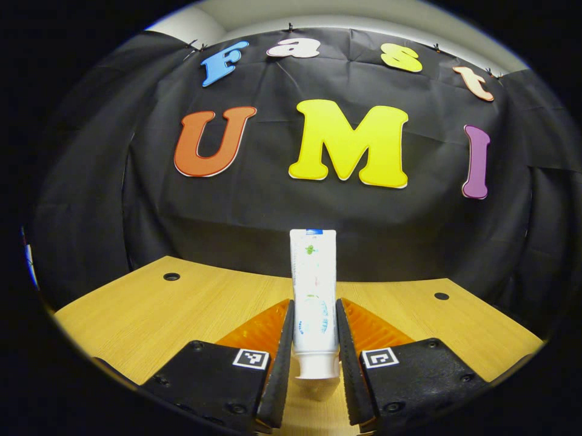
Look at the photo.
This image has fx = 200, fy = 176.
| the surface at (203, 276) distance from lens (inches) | 20.0 |
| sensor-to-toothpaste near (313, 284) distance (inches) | 4.9 |
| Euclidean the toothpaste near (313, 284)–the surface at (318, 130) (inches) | 19.9 |
